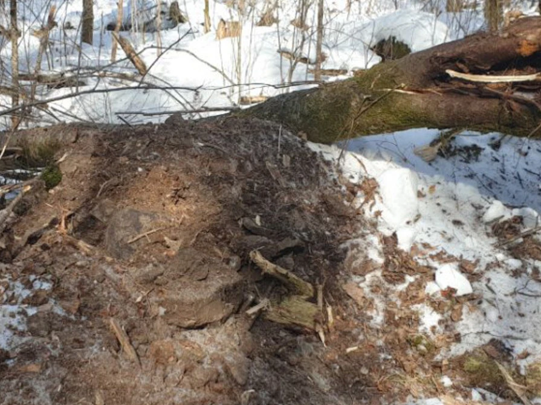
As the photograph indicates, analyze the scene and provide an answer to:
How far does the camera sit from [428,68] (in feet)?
12.4

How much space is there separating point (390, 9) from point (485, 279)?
9.06m

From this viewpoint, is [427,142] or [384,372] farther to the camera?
[427,142]

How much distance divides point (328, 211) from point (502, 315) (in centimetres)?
116

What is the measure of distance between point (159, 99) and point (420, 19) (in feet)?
11.2

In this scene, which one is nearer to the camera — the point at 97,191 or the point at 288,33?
the point at 97,191

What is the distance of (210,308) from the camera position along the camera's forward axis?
2.88m

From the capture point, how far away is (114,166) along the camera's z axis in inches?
134

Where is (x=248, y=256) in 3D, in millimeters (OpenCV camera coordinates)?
(-118, 277, 3152)

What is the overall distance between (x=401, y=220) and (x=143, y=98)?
3.10m

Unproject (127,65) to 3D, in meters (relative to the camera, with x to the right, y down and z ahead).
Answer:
(-1.63, -1.56, 6.98)

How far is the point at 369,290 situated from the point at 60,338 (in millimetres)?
1735

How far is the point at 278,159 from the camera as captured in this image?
405cm

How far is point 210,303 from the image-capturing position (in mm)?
2883

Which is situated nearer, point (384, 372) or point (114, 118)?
point (384, 372)

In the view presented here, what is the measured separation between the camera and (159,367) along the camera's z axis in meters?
2.67

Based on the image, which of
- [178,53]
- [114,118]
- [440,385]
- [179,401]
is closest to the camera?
[179,401]

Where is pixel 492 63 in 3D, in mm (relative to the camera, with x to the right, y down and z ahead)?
(1216, -767, 3554)

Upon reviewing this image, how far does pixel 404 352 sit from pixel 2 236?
215cm

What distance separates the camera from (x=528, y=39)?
3.39m

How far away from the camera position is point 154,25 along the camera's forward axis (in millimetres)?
10415

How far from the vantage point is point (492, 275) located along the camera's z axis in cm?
382

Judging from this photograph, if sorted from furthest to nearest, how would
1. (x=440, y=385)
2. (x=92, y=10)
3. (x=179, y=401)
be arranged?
1. (x=92, y=10)
2. (x=440, y=385)
3. (x=179, y=401)
